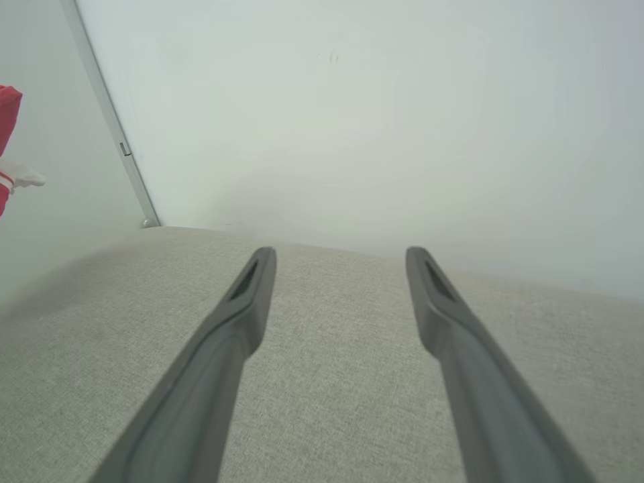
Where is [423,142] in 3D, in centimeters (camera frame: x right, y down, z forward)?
(16.0, -15.7, 50.5)

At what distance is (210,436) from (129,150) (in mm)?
1021

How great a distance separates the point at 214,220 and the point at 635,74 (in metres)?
0.837

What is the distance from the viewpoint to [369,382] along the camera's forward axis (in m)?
0.253

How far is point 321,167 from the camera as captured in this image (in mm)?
620

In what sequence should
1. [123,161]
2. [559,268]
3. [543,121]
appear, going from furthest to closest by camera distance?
1. [123,161]
2. [559,268]
3. [543,121]

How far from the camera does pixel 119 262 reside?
50.3 cm

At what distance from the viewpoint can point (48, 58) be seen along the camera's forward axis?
2.342 ft

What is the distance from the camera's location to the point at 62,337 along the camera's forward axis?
353 millimetres

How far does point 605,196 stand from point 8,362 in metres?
0.733

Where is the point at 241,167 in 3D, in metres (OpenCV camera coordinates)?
(-0.176, -0.164, 0.725)

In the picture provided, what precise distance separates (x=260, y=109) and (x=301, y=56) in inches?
5.28

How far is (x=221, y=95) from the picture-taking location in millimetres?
663

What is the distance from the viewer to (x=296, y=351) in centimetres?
29.0

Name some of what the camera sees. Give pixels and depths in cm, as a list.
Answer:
- thin metal strip [113, 127]: 85.8 cm

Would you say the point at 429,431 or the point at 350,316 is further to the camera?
the point at 350,316

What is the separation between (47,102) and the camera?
732 millimetres
